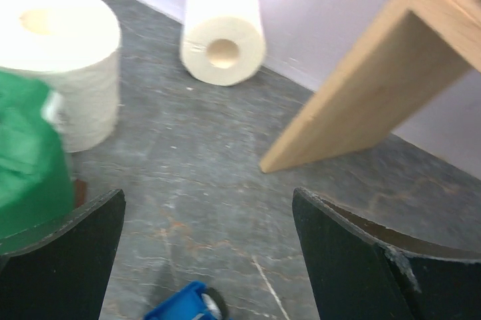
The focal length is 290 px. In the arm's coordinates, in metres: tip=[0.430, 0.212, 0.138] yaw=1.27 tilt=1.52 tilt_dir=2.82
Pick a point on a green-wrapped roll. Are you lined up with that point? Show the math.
Green-wrapped roll: pixel (1, 187)
Going straight down, the gripper lands at: (165, 263)
Gap right in the image ~ -0.097 m
Gap up in the image ~ -0.006 m, ignoring height (the point only appears above the landing spot because of the viewpoint)
Image right, in the arm's axes = (cos(yaw), sin(yaw)) = (cos(1.27), sin(1.27)) = (0.296, 0.955)
Image up, in the arm's axes = (-sin(yaw), cos(yaw)) = (-0.955, 0.296)
Move = gap right * image right + gap up * image up = -0.097 * (0.296, 0.955) + (-0.006) * (-0.955, 0.296) = (-0.023, -0.094) m
Target = tip + move = (0.430, 0.212) + (-0.023, -0.094) = (0.407, 0.118) m
Distance to move = sqrt((-0.023)**2 + (-0.094)**2) = 0.097 m
Lined up (within 0.02 m)? 0.097 >= 0.02, so no
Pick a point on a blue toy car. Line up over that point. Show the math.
Blue toy car: pixel (197, 303)
Going straight down, the gripper lands at: (165, 263)
Gap right in the image ~ 0.025 m
Gap up in the image ~ -0.032 m
Image right, in the arm's axes = (cos(yaw), sin(yaw)) = (cos(1.27), sin(1.27)) = (0.296, 0.955)
Image up, in the arm's axes = (-sin(yaw), cos(yaw)) = (-0.955, 0.296)
Move = gap right * image right + gap up * image up = 0.025 * (0.296, 0.955) + (-0.032) * (-0.955, 0.296) = (0.038, 0.014) m
Target = tip + move = (0.430, 0.212) + (0.038, 0.014) = (0.468, 0.226) m
Distance to move = sqrt(0.038**2 + 0.014**2) = 0.040 m
Lined up before the move (within 0.02 m)? 0.040 >= 0.02, so no
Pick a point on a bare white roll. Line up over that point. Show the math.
Bare white roll: pixel (223, 40)
Going straight down, the gripper lands at: (165, 263)
Gap right in the image ~ 0.032 m
Gap up in the image ~ 0.238 m
Image right, in the arm's axes = (cos(yaw), sin(yaw)) = (cos(1.27), sin(1.27)) = (0.296, 0.955)
Image up, in the arm's axes = (-sin(yaw), cos(yaw)) = (-0.955, 0.296)
Move = gap right * image right + gap up * image up = 0.032 * (0.296, 0.955) + 0.238 * (-0.955, 0.296) = (-0.218, 0.101) m
Target = tip + move = (0.430, 0.212) + (-0.218, 0.101) = (0.212, 0.313) m
Distance to move = sqrt((-0.218)**2 + 0.101**2) = 0.240 m
Lined up before the move (within 0.02 m)? 0.240 >= 0.02, so no
